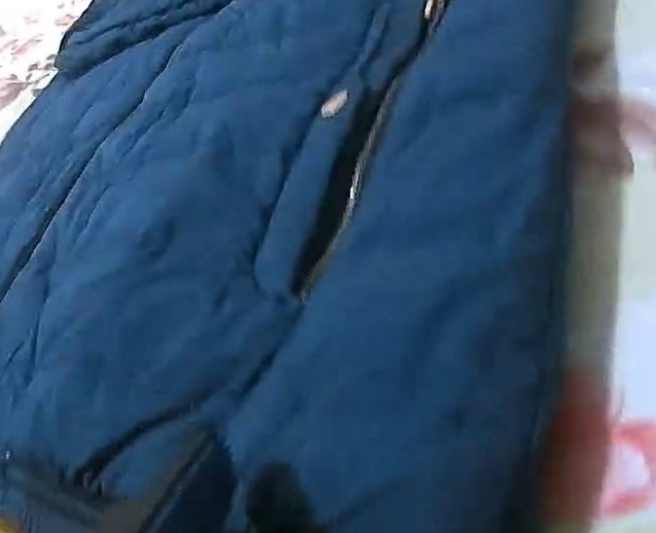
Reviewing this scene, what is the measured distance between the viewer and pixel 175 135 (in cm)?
28.1

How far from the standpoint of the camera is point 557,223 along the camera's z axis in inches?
5.82

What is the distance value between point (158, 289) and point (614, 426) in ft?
0.493

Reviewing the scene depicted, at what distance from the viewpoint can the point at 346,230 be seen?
0.599 ft

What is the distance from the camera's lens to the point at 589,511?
11.2cm

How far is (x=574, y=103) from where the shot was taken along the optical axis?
0.193 meters

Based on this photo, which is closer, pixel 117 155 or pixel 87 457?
pixel 87 457

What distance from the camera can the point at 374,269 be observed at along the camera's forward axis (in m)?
0.164

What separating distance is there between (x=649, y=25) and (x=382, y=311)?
16.5 centimetres

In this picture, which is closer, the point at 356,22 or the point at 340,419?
the point at 340,419

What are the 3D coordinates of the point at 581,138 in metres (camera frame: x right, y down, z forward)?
(0.081, -0.042, 0.181)

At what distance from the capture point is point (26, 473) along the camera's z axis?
0.176 metres

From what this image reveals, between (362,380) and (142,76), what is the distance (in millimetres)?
323

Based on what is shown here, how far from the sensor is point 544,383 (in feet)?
0.402

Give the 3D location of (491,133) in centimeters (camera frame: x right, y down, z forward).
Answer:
(4.9, -4.1, 17.7)

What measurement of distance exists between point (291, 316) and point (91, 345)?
0.083 metres

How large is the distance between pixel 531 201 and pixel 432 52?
0.102 m

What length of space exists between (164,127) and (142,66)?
0.143 metres

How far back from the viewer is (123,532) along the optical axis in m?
0.085

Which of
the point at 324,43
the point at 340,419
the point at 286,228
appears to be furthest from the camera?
the point at 324,43

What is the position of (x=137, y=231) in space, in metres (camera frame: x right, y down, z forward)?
(-0.077, -0.014, 0.235)

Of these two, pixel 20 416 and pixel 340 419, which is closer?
pixel 340 419

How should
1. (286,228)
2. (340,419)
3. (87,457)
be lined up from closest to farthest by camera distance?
(340,419) → (87,457) → (286,228)
